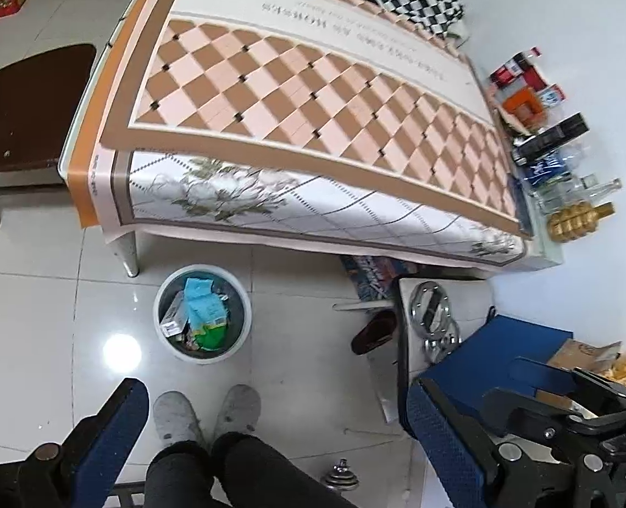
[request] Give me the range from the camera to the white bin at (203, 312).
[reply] The photo places the white bin at (203, 312) at a depth of 826 millimetres.
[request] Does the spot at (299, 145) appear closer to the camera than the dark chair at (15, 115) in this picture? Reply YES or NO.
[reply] YES.
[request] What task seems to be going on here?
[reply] It isn't clear, but someone seems to be standing by a table with a gripper that isn't holding anything, perhaps about to pick something up or tidy.
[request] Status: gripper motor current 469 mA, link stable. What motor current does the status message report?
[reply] 469 mA
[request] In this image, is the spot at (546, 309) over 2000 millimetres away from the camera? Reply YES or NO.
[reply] NO.
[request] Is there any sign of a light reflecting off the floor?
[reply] Yes, there is a bright round glare spot on the shiny floor tiles.
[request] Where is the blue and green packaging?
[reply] It is inside the round bin on the floor.
